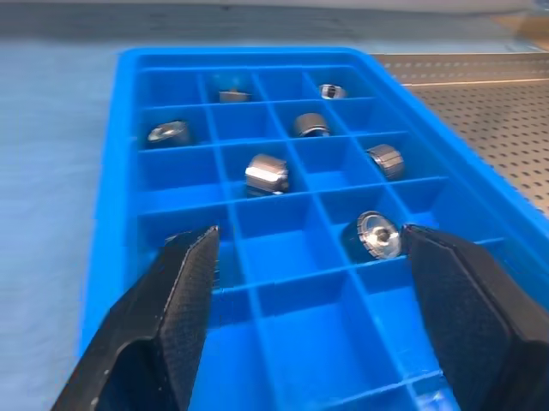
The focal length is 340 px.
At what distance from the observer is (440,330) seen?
0.265 ft

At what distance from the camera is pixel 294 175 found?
0.233 meters

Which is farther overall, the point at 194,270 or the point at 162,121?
the point at 162,121

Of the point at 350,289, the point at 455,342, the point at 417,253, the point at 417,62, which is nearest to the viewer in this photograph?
the point at 455,342

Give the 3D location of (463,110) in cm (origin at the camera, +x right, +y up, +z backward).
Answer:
(21.7, 11.2, -38.7)

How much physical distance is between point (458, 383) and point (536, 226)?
0.502 ft

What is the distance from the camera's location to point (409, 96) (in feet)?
0.923

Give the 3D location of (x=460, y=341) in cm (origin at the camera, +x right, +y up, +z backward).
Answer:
(4.0, -2.9, -7.2)

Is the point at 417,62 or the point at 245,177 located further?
the point at 417,62

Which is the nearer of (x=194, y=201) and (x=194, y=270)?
(x=194, y=270)

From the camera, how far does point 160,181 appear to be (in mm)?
236

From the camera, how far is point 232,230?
0.629ft

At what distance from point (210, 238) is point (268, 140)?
16.0 centimetres

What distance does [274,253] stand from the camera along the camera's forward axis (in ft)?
0.696

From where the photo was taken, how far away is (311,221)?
21.4cm

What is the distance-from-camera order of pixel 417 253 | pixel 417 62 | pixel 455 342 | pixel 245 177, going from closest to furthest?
pixel 455 342 → pixel 417 253 → pixel 245 177 → pixel 417 62

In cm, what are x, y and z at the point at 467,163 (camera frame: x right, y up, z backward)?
(12.6, 2.8, -22.2)

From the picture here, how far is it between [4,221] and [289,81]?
259 mm

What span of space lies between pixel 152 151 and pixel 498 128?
1.167 ft

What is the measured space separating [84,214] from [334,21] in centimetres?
52.3

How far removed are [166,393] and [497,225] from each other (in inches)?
8.19

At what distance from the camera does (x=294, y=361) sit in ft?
0.548

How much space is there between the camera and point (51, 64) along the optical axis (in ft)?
1.243
